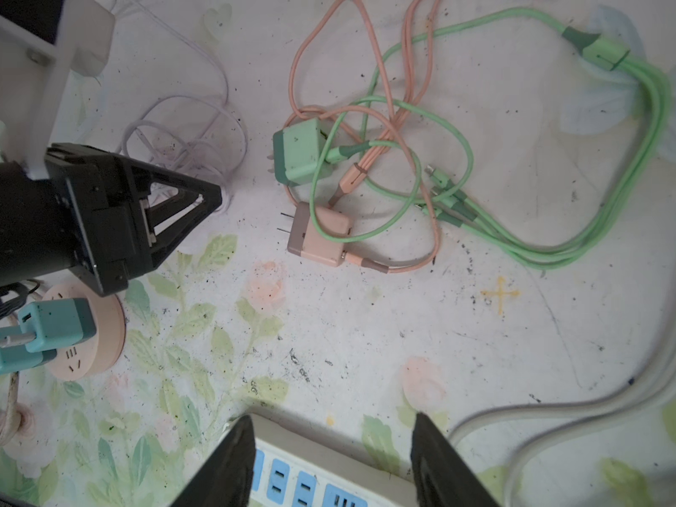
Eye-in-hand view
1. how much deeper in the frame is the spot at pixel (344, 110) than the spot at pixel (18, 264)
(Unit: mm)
73 mm
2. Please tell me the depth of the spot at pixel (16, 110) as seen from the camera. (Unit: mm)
140 mm
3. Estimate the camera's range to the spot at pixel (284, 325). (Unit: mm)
263 mm
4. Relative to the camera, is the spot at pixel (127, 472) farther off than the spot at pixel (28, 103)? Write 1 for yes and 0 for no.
1
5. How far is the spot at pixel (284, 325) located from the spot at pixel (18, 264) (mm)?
176 mm
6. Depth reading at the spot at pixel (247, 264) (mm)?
275 mm
